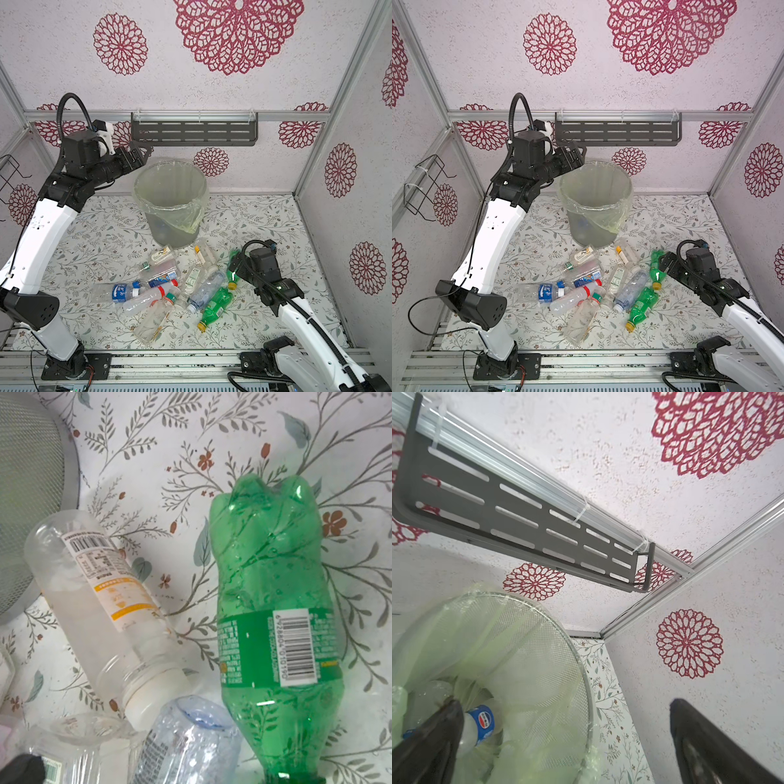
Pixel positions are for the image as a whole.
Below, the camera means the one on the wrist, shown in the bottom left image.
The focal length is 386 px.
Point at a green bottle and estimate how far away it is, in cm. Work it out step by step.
Location: (274, 592)
Opposite edges: (219, 661), (341, 651)
Size in the image = √((341 − 219)² + (661 − 651)²) = 122 px
Real size ≈ 5.8 cm
Distance from the camera = focal length × real size / size in the image = 386 × 5.8 / 122 = 18.4 cm
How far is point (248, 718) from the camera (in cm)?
17.9
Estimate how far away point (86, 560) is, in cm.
25.0
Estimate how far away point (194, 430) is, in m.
0.292
